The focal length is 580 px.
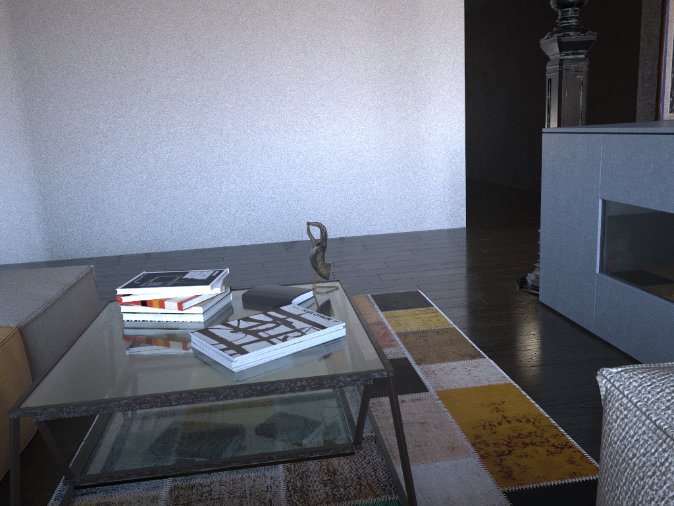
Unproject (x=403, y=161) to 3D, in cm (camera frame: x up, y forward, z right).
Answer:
(78, 478, 54)

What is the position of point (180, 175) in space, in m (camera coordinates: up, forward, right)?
(0.64, 4.57, -1.22)

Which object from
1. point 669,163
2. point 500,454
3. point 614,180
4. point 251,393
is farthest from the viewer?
point 614,180

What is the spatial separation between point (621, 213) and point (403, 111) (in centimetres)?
276

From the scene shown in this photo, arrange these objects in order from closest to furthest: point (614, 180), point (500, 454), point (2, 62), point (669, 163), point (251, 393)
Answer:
point (251, 393)
point (500, 454)
point (669, 163)
point (614, 180)
point (2, 62)

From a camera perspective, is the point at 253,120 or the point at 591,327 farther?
the point at 253,120

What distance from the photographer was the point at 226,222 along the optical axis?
469cm

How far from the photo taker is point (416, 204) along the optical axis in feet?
16.0

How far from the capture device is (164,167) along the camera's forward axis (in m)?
4.54

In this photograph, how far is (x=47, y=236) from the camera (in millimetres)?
4535

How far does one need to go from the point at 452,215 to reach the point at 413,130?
0.78 metres

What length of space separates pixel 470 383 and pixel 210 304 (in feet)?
3.13

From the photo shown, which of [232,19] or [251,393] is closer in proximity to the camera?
[251,393]

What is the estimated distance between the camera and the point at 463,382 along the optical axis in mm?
2037

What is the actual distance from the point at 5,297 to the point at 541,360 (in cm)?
197

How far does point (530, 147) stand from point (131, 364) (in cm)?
645

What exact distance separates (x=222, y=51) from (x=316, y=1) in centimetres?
81

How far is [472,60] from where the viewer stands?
853 cm

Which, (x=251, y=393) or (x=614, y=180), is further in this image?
(x=614, y=180)

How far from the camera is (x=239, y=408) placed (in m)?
1.53

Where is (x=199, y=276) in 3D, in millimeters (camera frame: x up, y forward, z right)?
(-57, 1692, -400)

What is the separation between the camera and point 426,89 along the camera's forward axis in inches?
184

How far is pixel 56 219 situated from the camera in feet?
14.8
